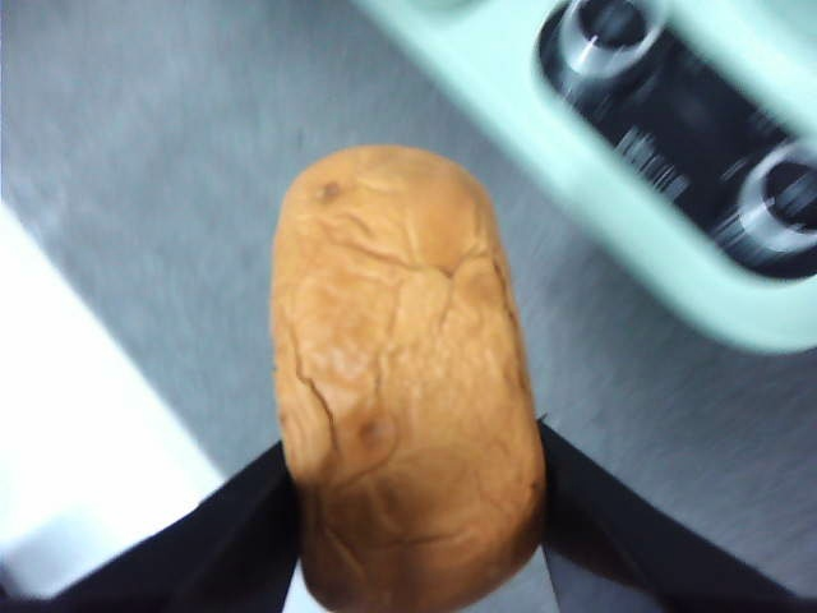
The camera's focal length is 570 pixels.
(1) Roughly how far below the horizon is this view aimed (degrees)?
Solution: 78
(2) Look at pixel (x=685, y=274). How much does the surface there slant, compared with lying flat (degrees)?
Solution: 8
